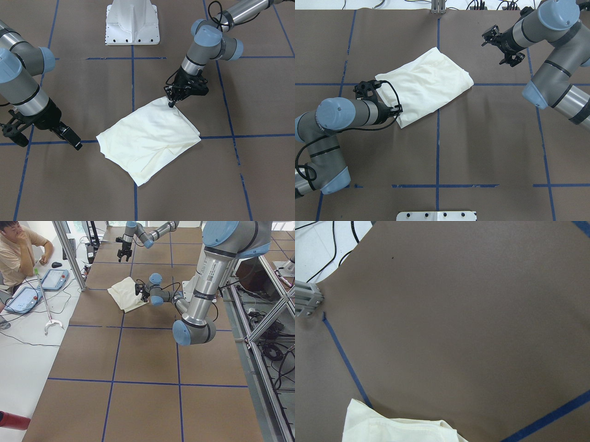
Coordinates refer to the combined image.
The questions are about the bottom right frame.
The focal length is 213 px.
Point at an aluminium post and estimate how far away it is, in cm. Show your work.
Location: (307, 301)
Opposite edges: (309, 283), (309, 315)
Size in pixels = 315 - 283 = 32 px
True size ~ 6.3 cm
Distance from the camera = focal length * true size / size in pixels = 213 * 6.3 / 32 = 41.9 cm
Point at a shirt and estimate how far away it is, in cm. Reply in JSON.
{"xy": [396, 427], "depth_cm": 33.4}
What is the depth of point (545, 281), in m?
0.260
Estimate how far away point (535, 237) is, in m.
0.268
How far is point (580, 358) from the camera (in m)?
0.241
